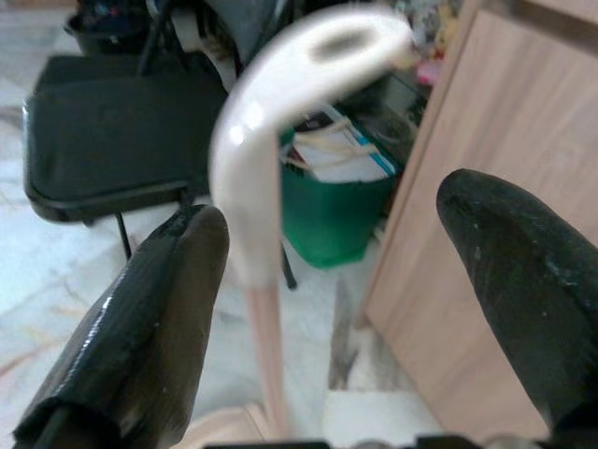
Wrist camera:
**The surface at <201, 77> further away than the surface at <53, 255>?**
no

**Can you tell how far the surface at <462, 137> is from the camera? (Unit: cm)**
46.2 cm

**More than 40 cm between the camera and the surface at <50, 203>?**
yes

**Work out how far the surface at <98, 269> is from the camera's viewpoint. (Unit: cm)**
96.1 cm

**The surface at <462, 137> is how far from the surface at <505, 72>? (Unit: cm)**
9.4 cm

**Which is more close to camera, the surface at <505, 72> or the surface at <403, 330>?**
the surface at <505, 72>

